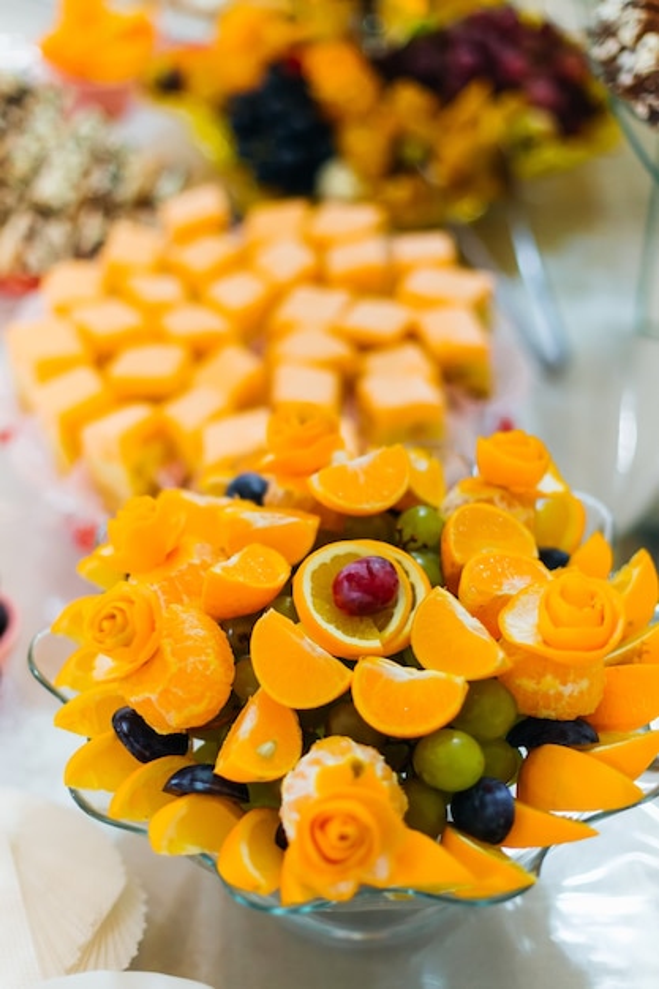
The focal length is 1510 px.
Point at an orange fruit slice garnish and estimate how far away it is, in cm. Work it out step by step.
Position in the image: (335, 620)
Endpoints: (308, 556), (389, 651)
Size in pixels = √((389 - 308)² + (651 - 556)²) = 125 px
Actual size ≈ 5.7 cm
Distance = focal length · actual size / size in pixels = 1510 · 5.7 / 125 = 68.9 cm
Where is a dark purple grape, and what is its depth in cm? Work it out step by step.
Position in the image: (550, 733)
Endpoints: (506, 735), (596, 732)
Size in pixels = √((596 - 506)² + (735 - 732)²) = 90 px
Actual size ≈ 4.0 cm
Distance = focal length · actual size / size in pixels = 1510 · 4.0 / 90 = 67.1 cm
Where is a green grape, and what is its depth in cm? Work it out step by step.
Position in the image: (449, 760)
Endpoints: (414, 752), (484, 767)
Size in pixels = √((484 - 414)² + (767 - 752)²) = 72 px
Actual size ≈ 3.0 cm
Distance = focal length · actual size / size in pixels = 1510 · 3.0 / 72 = 62.9 cm
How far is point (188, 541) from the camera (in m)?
0.745
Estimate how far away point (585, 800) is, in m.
0.658
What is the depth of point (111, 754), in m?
0.702
